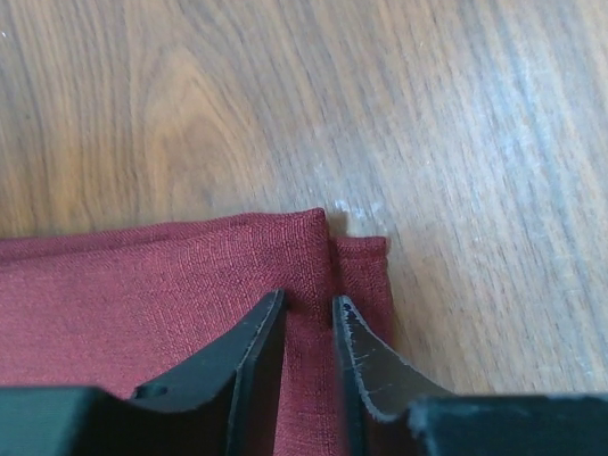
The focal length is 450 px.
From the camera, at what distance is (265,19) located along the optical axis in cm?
16.8

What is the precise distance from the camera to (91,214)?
0.629 feet

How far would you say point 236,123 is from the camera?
0.562ft

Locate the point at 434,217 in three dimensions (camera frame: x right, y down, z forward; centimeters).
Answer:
(4.4, -0.3, 14.9)

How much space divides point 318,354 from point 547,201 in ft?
0.293

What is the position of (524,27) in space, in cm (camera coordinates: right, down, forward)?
(7.2, -6.6, 14.0)

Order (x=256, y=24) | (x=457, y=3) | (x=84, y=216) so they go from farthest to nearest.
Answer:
(x=84, y=216) → (x=256, y=24) → (x=457, y=3)

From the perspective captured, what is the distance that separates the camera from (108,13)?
0.622ft

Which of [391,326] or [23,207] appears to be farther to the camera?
[23,207]

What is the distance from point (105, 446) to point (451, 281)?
5.10 inches

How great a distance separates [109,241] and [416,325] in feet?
0.381

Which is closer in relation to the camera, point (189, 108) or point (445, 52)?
point (445, 52)

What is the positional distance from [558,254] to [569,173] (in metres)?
0.026

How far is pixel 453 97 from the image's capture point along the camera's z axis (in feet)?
0.482

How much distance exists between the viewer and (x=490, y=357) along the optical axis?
0.469 feet

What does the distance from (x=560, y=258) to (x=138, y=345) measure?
0.149 m

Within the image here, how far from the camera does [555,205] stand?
137mm

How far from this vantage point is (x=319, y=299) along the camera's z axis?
14.3 cm

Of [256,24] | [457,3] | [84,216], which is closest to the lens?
[457,3]

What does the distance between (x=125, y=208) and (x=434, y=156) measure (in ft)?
0.408

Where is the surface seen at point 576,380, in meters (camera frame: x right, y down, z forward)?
(0.087, 0.049, 0.135)

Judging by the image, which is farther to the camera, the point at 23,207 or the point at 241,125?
the point at 23,207

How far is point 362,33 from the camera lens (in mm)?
156
